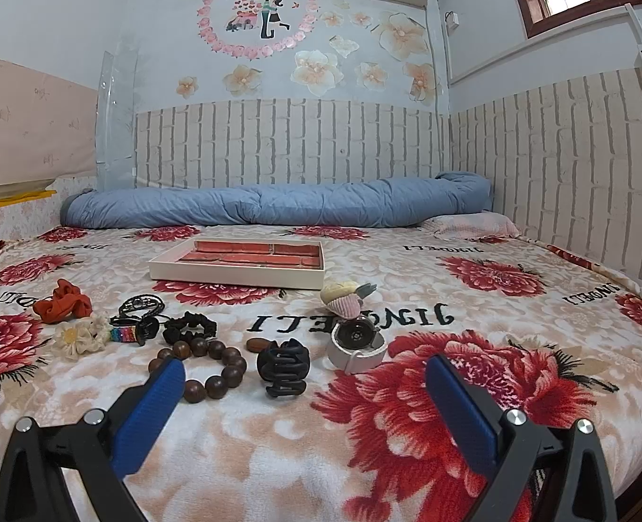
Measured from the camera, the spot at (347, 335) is 30 centimetres away.
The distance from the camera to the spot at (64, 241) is 82 centimetres.
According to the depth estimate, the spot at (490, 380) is 23 centimetres from the camera.
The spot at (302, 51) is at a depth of 131 centimetres.
